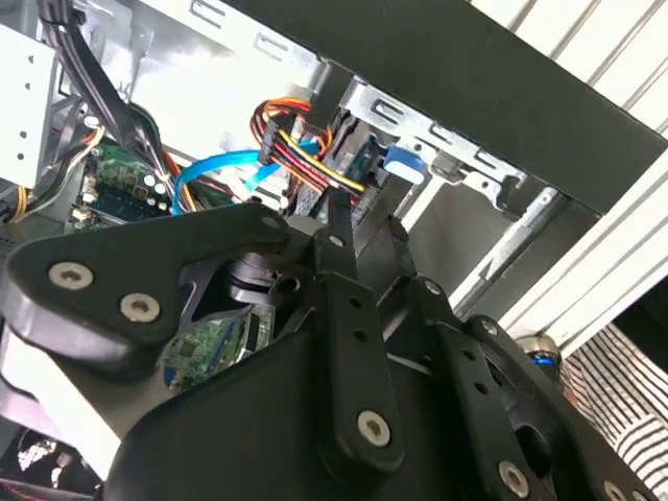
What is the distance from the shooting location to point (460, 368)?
3.42 inches

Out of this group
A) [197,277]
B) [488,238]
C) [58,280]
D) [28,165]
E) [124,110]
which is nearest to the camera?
[58,280]

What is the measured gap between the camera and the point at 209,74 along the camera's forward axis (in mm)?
301

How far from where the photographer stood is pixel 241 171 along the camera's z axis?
285 millimetres

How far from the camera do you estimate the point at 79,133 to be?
272mm

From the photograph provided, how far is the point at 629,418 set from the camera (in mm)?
535

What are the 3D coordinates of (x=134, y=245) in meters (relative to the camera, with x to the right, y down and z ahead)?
(-0.038, -0.001, 0.080)

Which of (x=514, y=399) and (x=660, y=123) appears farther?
(x=660, y=123)

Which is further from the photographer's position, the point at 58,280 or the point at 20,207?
the point at 20,207

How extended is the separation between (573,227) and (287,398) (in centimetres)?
15.7

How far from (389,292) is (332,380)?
0.061 m

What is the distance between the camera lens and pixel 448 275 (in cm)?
25.7

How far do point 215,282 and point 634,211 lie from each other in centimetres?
41.2

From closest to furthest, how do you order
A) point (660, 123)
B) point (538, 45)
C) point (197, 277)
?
point (197, 277)
point (538, 45)
point (660, 123)

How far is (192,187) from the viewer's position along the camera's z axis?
0.916ft

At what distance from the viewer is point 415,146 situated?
17.1 cm

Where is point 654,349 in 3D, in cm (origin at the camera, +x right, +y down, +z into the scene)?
(44.4, 13.8, 56.2)

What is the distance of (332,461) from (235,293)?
53 mm

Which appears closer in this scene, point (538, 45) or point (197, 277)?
point (197, 277)

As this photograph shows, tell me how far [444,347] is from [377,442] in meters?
0.037

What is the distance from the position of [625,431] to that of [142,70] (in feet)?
2.223

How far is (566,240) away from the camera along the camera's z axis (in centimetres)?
17.9

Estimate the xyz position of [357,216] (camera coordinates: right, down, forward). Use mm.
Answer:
(12, -15, 194)
